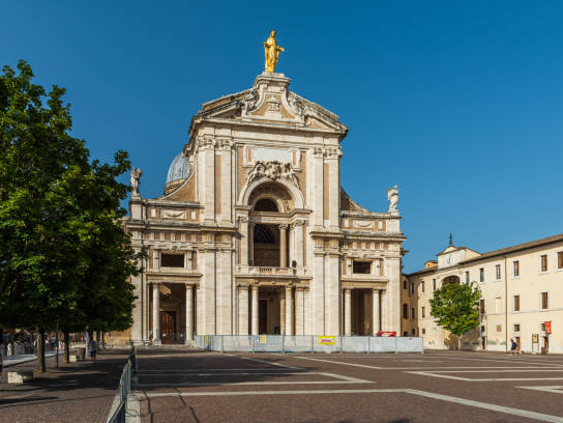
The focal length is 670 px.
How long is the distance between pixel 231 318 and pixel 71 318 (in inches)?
1600

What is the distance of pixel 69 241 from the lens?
2146 centimetres

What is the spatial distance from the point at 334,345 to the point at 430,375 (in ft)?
83.2

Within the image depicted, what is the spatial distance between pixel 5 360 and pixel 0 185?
2802 cm

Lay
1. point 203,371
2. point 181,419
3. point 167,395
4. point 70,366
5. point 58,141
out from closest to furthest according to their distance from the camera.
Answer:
point 181,419
point 167,395
point 58,141
point 203,371
point 70,366

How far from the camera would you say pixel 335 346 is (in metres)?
52.0

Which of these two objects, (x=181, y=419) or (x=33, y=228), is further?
(x=33, y=228)

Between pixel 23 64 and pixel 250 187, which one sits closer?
pixel 23 64

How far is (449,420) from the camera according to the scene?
14840 mm

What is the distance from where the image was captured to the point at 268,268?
2587 inches

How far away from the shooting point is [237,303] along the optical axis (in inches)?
2519

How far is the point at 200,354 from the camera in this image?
159ft

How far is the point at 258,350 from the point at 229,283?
13692mm

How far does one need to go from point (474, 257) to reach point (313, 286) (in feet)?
64.4

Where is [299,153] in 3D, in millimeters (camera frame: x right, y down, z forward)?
(1850, -5861, 68231)

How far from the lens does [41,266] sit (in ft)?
67.4

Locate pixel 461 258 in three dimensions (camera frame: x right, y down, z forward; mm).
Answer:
(20349, 5335, 75536)

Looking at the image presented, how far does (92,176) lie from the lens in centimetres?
2259

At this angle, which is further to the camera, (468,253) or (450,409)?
(468,253)

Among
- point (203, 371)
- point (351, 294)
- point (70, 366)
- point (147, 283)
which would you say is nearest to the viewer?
point (203, 371)

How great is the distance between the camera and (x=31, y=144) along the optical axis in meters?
21.8

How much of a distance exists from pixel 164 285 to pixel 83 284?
5012 centimetres

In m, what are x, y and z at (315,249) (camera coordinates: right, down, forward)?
(3.34, 3.75, 66.40)
